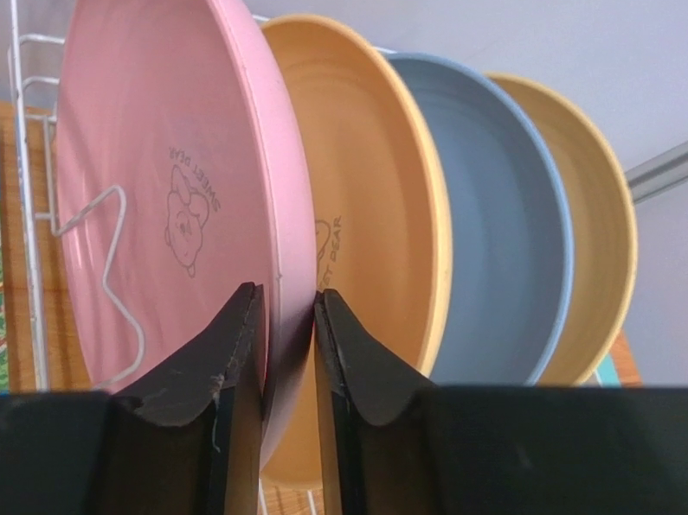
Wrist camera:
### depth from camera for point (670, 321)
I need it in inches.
approx. 24.6 in

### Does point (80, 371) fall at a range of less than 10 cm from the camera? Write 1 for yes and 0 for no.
0

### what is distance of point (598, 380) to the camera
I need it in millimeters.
approx. 560 mm

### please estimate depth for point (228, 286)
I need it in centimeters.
approx. 16.5 cm

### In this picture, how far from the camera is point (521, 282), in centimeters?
approx. 24.1 cm

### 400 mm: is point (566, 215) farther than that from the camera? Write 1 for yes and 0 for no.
0

